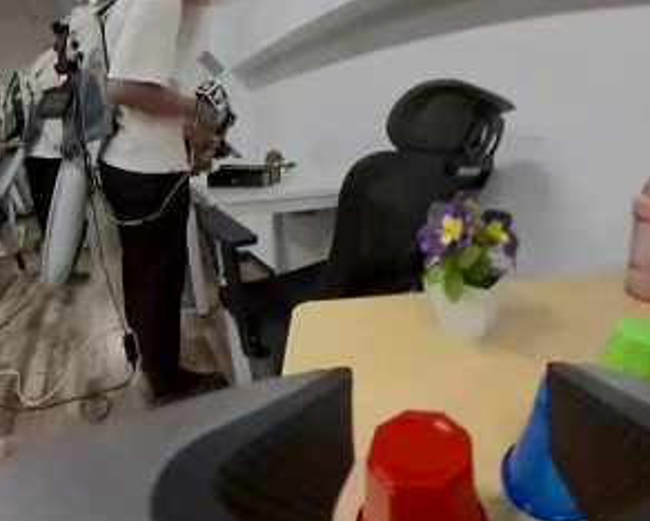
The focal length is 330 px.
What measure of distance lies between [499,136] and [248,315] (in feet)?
2.619

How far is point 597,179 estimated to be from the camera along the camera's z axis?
0.573 m

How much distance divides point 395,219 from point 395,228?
0.077 feet

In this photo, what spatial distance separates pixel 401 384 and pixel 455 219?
160 millimetres

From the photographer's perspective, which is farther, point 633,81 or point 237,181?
point 237,181

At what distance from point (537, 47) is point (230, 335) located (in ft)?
4.395

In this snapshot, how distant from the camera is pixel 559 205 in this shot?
674 mm

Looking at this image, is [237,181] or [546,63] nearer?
[546,63]

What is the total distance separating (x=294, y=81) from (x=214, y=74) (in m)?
1.153

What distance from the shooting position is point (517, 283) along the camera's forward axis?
1.426 ft

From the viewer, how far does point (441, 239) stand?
298 mm

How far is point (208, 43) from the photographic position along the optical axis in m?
2.322

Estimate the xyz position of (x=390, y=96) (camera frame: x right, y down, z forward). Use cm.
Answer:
(21.6, -60.9, 114.2)

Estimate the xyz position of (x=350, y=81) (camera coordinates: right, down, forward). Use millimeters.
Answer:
(73, -770, 1341)

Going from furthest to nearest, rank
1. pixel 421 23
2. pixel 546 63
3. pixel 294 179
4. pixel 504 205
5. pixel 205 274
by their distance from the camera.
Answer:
1. pixel 205 274
2. pixel 294 179
3. pixel 421 23
4. pixel 504 205
5. pixel 546 63

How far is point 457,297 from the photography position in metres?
0.285

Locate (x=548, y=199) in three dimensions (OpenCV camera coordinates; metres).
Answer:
(0.552, -0.146, 0.697)

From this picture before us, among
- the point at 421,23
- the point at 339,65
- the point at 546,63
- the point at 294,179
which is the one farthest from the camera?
the point at 294,179

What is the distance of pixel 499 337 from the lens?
0.326 meters

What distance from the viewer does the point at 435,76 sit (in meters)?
0.940

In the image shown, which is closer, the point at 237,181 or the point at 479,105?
the point at 479,105

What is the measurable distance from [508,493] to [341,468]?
0.127m

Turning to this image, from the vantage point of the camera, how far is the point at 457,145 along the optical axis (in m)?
0.618
